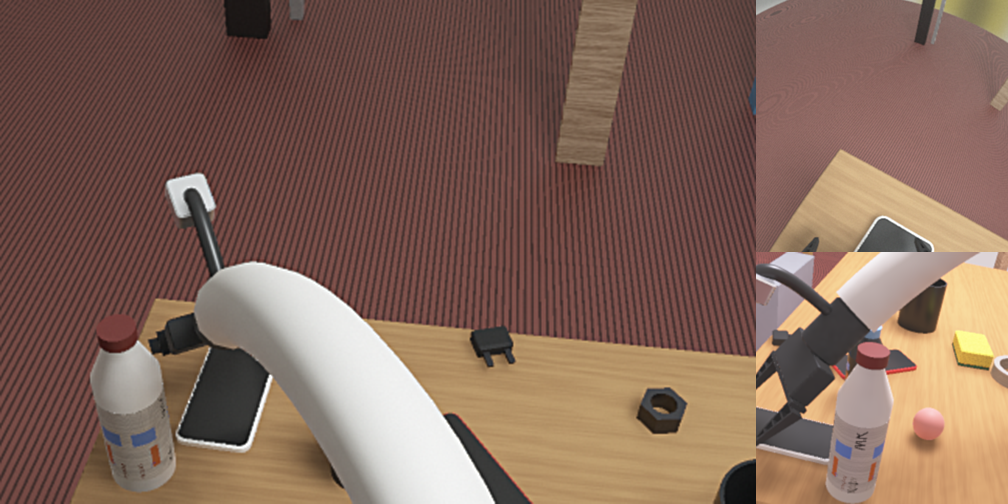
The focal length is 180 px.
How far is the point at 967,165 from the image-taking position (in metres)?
1.169

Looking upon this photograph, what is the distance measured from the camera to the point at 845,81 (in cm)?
153.6

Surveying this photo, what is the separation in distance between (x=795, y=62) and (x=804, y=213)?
6.259ft

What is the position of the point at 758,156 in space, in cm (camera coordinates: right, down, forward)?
(-84.4, 17.5, 104.2)

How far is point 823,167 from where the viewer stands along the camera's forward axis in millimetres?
1048

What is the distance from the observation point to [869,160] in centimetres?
110.7

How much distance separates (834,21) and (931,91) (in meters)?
1.882

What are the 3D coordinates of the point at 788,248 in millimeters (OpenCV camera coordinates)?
(-94, 119, 134)

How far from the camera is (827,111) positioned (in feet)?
4.316

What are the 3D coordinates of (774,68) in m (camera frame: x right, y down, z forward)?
(-1.102, -0.668, 1.647)

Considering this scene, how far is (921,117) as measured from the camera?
136.9 cm

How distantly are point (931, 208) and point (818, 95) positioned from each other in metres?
1.396

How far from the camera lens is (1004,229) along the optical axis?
910 mm

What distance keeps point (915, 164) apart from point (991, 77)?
163.3 cm

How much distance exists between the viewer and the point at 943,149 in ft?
3.993

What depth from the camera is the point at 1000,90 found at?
1444 mm
